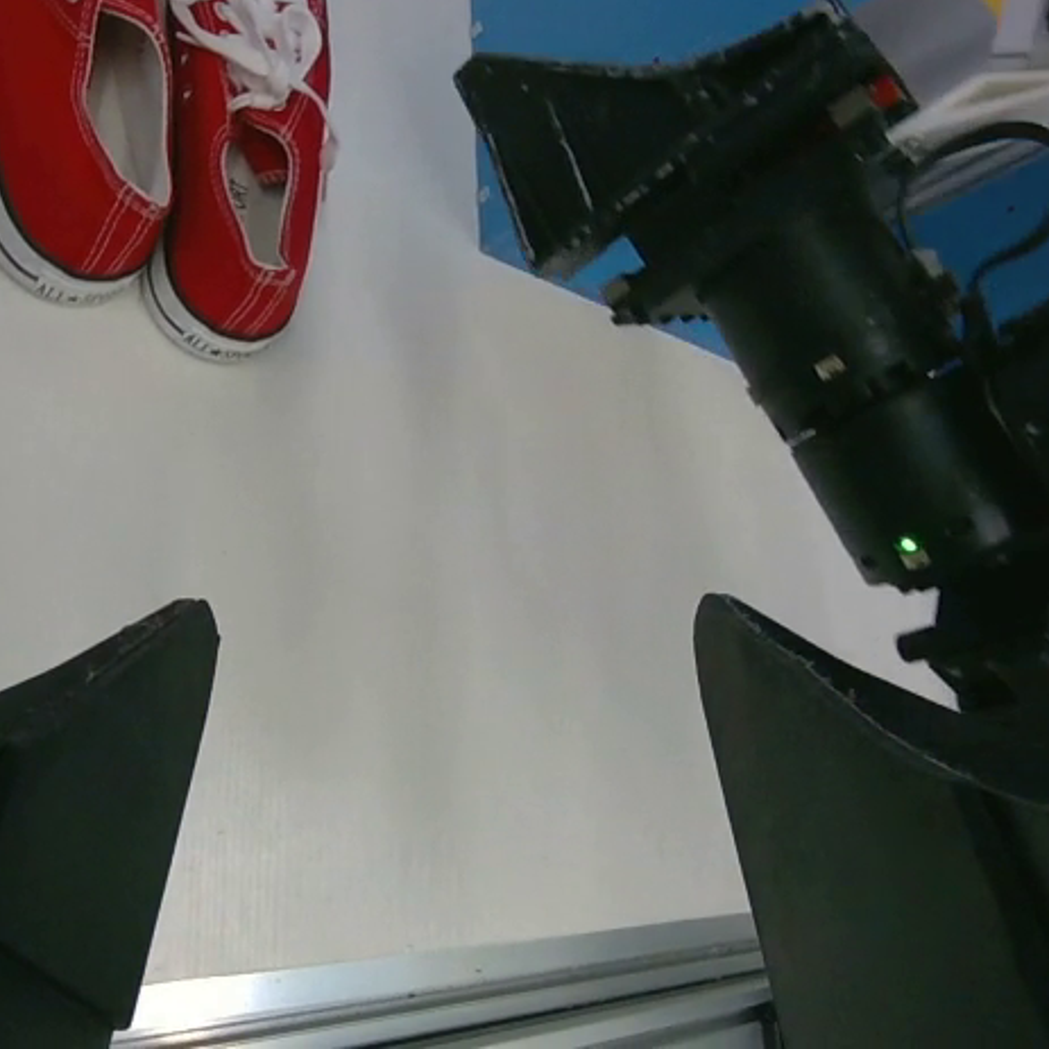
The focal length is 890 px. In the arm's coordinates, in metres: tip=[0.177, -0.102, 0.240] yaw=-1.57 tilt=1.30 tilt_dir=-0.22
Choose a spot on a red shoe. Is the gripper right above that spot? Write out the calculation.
Red shoe: at (250, 57)
Going straight down, the gripper lands at: (67, 731)
Offset right in the image ≈ 0.013 m
Offset up in the image ≈ 0.269 m
Image right, in the arm's axes = (cos(yaw), sin(yaw)) = (cos(-1.57), sin(-1.57)) = (0.001, -1.000)
Image up, in the arm's axes = (-sin(yaw), cos(yaw)) = (1.000, 0.001)
Move = offset right · image right + offset up · image up = 0.013 · (0.001, -1.000) + 0.269 · (1.000, 0.001) = (0.269, -0.013) m
New position = tip + move = (0.177, -0.102) + (0.269, -0.013) = (0.446, -0.115) m
Length of the move = √(0.269² + (-0.013)²) = 0.269 m
Lined up (within 0.02 m)? 0.269 ≥ 0.02, so no
